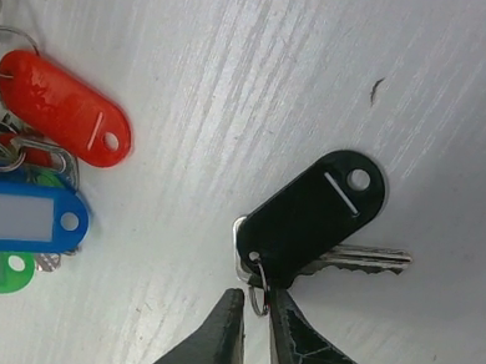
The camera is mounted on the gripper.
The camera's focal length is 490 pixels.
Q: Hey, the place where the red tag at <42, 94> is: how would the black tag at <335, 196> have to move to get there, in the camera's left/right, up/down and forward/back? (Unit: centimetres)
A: left: 8.8cm / up: 3.3cm / forward: 1.6cm
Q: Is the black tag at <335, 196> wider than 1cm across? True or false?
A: true
